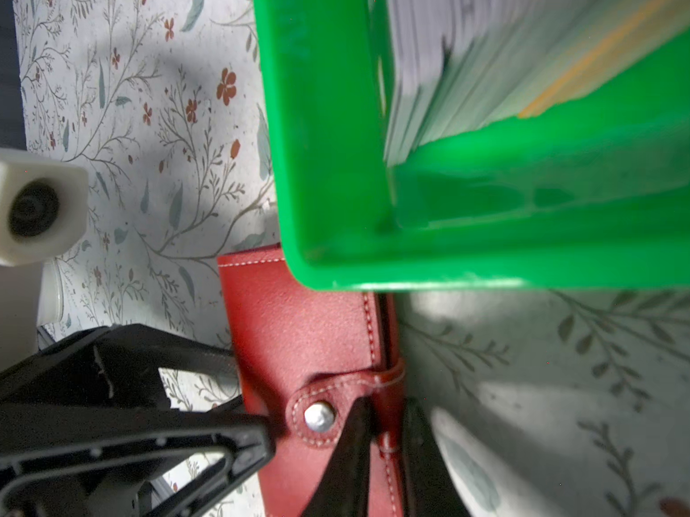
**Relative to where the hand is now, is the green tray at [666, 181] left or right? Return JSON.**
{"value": "right"}

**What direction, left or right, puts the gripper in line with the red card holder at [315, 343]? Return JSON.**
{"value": "left"}

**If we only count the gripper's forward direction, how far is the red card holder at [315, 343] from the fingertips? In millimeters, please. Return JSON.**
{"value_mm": 15}

